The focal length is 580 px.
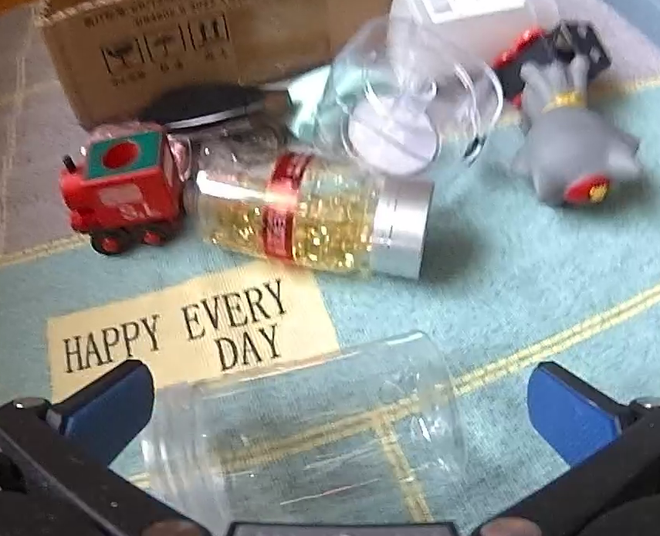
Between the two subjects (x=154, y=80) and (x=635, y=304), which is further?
(x=154, y=80)

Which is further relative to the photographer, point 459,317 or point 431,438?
point 459,317

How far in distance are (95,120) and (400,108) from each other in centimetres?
17.6

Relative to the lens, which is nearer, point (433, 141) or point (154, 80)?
point (433, 141)

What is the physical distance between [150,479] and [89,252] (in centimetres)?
11.7

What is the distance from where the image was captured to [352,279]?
0.784 ft

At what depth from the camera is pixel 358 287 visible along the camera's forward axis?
237 millimetres

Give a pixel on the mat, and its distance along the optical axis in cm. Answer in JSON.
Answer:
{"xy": [542, 268], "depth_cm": 23.6}

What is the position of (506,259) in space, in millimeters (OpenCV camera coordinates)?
(76, -3, 240)

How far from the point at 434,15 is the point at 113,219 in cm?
17.9

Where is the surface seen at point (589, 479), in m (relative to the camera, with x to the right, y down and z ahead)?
(0.036, 0.030, 0.071)

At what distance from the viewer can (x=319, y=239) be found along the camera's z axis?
0.215 metres

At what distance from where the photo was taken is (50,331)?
0.229 metres

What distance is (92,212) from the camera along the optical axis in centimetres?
23.6

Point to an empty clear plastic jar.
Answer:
(302, 429)

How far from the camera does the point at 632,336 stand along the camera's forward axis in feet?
0.698

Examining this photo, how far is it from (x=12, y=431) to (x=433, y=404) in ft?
0.502

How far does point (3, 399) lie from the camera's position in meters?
0.211

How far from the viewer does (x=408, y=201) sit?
0.208 meters
